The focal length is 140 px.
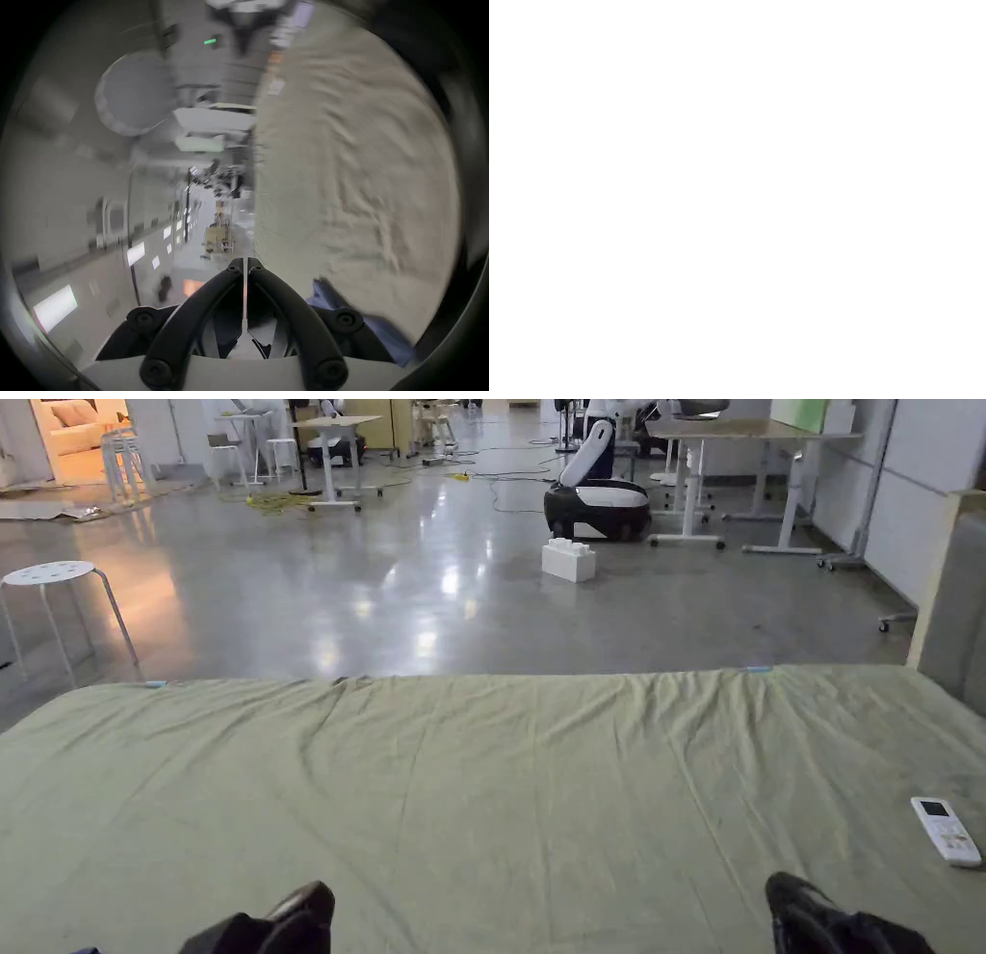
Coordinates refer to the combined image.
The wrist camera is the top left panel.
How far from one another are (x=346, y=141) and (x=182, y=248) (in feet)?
26.65

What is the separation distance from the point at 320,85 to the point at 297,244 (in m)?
0.56

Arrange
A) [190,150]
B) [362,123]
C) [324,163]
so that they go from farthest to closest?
[190,150], [324,163], [362,123]

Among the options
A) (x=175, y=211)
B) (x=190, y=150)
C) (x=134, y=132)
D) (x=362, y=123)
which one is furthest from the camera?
(x=175, y=211)

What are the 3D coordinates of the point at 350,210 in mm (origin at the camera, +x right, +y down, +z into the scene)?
(244, 34, 278)

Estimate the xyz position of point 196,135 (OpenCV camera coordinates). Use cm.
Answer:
(-150.7, -187.8, 410.7)

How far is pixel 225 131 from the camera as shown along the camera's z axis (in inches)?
151.03

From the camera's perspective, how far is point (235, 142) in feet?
14.94

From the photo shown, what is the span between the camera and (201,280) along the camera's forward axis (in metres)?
6.41

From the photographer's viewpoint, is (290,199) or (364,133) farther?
(290,199)

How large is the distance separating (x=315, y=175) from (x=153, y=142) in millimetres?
7231

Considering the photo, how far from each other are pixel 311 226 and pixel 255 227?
689 millimetres

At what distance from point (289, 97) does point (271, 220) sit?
24.65 inches

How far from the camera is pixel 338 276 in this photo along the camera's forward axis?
278mm

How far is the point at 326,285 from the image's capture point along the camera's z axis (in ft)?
1.02

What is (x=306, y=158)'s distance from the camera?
460 millimetres

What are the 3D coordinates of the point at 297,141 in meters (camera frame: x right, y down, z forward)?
(0.204, -0.211, 0.508)

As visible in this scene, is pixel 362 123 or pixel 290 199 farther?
pixel 290 199

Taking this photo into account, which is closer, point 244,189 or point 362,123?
point 362,123

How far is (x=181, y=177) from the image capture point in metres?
7.18

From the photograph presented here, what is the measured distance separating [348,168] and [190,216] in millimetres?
7698

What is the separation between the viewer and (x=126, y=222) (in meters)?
2.97

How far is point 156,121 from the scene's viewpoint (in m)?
1.17
